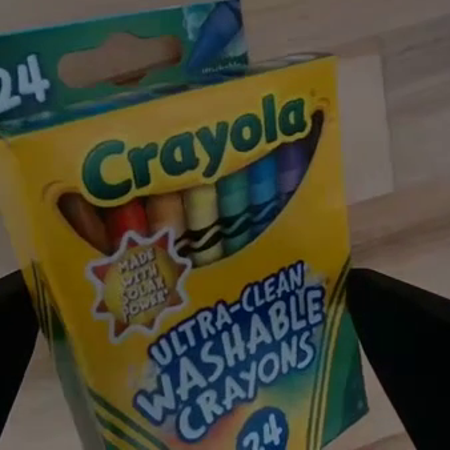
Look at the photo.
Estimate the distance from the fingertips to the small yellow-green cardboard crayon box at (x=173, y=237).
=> 3.7 centimeters.
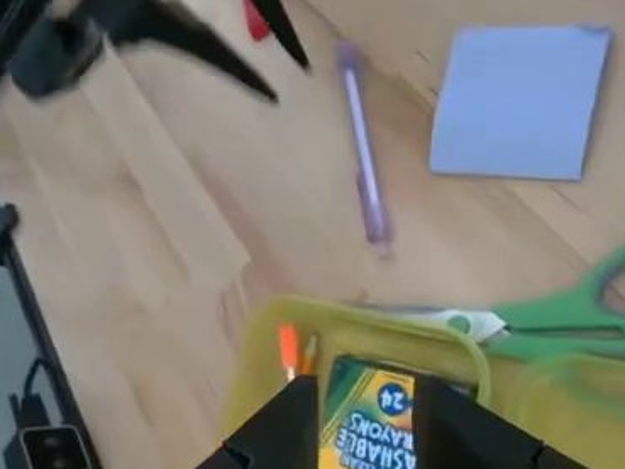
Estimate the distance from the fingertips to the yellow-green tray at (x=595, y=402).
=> 17.5 centimeters.
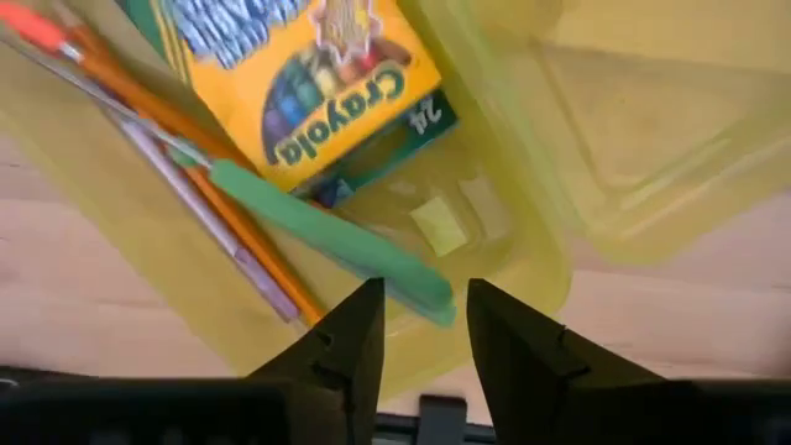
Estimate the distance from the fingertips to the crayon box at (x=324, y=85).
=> 7.4 centimeters.
